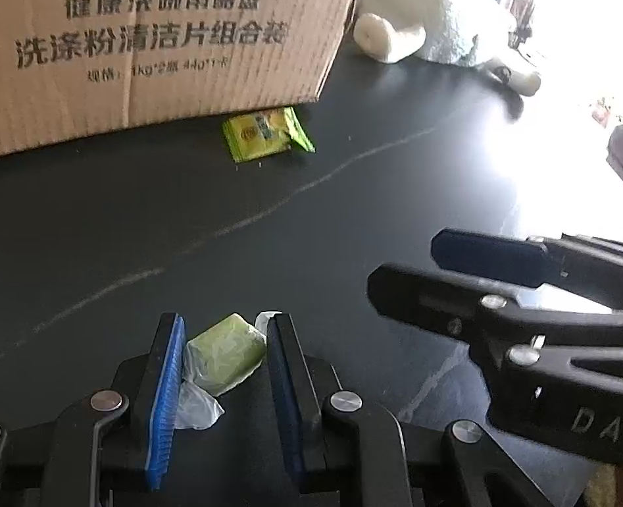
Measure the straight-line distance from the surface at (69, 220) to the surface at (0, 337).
Straight line: 0.058 m.
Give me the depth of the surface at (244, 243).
About 0.169 m.
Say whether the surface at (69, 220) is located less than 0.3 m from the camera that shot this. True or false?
true
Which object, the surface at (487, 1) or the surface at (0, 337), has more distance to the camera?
The surface at (487, 1) is more distant.
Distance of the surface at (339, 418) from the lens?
Somewhere near 0.077 m.
